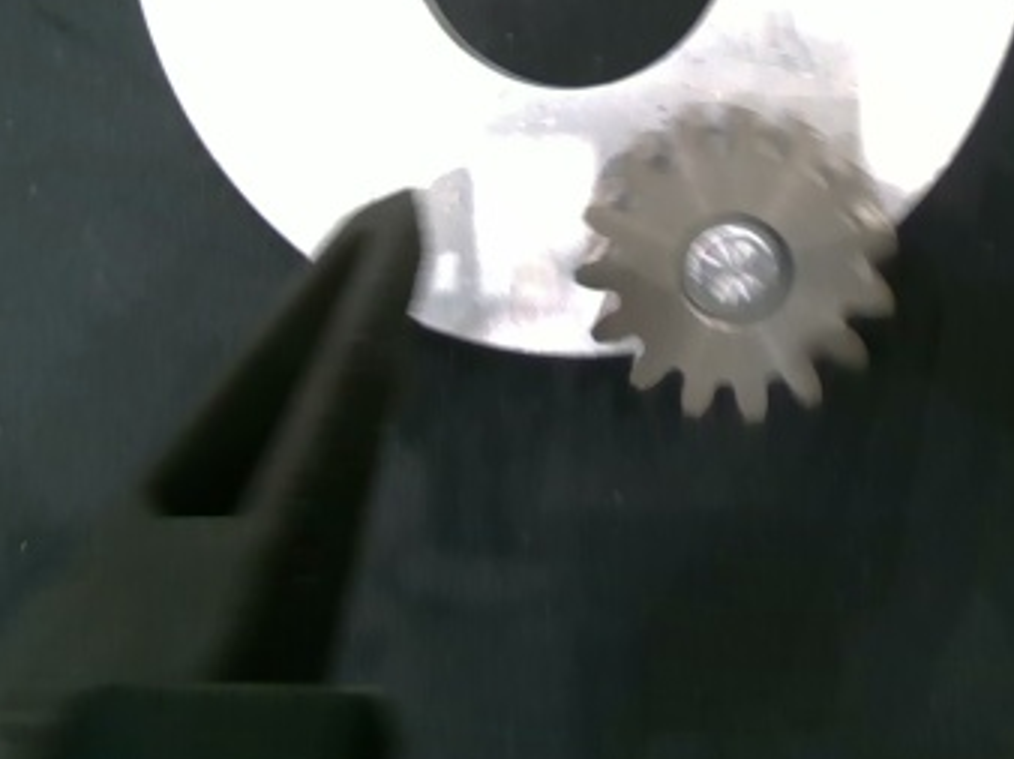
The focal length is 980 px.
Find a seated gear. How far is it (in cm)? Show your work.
Location: (736, 262)
Edges: (640, 142), (815, 360)
Apparent span = √((815 - 640)² + (360 - 142)²) = 280 px
Actual span ≈ 3.5 cm
Depth = focal length × actual span / apparent span = 980 × 3.5 / 280 = 12.2 cm
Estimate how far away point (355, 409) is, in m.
0.096
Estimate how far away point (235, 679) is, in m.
0.069
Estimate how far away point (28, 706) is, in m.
0.064
